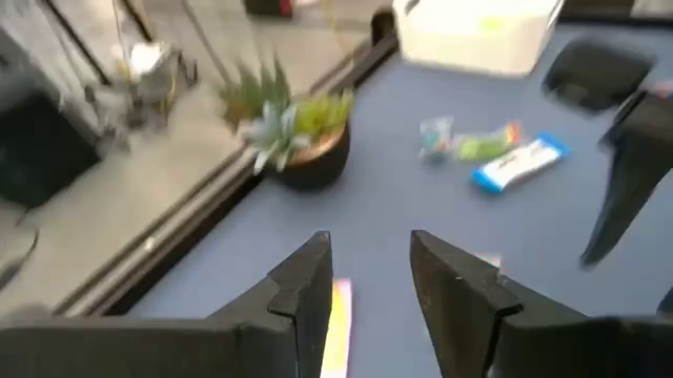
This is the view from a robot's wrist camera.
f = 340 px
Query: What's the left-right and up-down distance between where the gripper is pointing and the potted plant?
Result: Go 0.052 m to the left and 0.003 m up.
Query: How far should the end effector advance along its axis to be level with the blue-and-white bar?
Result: Something like 0.201 m.
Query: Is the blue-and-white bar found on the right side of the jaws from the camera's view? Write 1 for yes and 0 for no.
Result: 1
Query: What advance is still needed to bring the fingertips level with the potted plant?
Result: Roughly 0.182 m.
